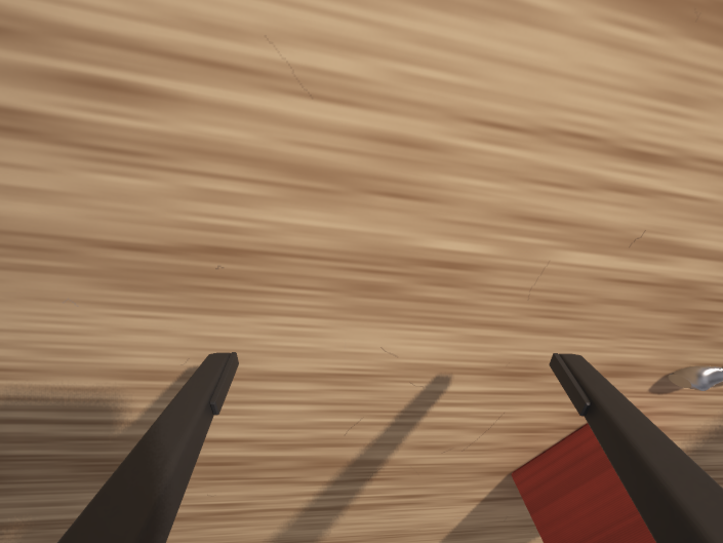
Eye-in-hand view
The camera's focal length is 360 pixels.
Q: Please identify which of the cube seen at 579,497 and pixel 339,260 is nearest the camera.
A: Pixel 339,260.
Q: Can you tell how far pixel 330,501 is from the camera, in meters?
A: 0.17 m.
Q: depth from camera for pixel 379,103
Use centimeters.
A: 8 cm.
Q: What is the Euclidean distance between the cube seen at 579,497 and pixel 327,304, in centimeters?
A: 14 cm.
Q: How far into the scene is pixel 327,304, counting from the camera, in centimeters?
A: 11 cm.
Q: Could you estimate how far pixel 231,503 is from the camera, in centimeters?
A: 16 cm.
